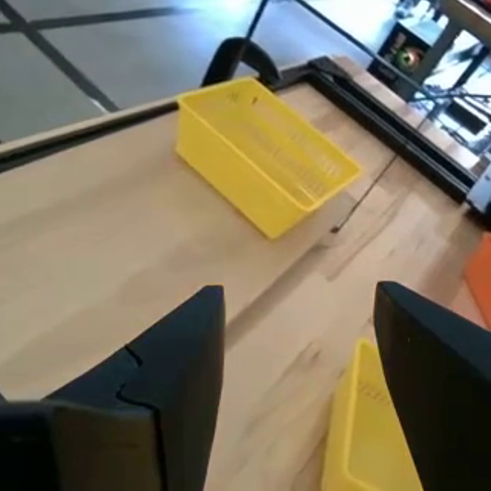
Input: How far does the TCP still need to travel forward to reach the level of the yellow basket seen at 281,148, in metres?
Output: 0.427 m
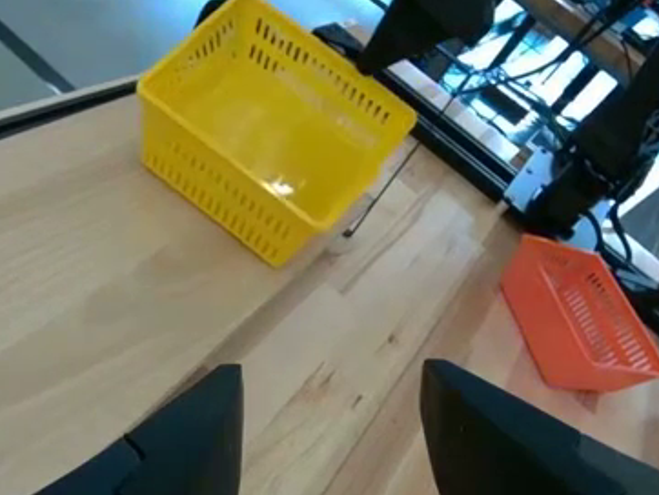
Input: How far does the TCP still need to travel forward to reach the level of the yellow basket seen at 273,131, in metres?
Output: 0.421 m
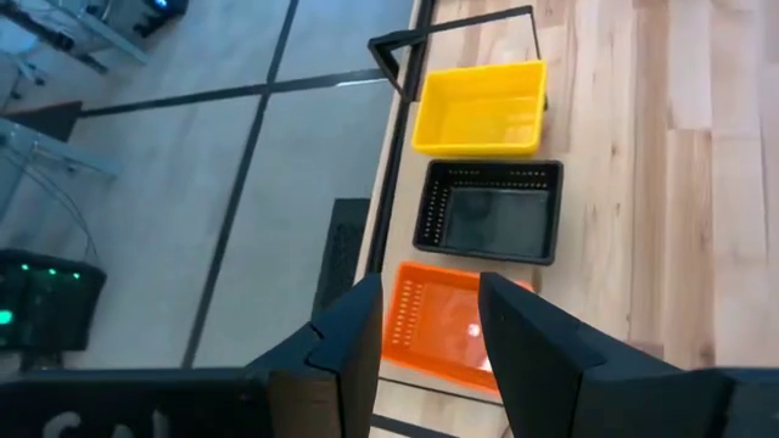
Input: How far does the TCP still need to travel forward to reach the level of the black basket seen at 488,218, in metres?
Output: 0.376 m
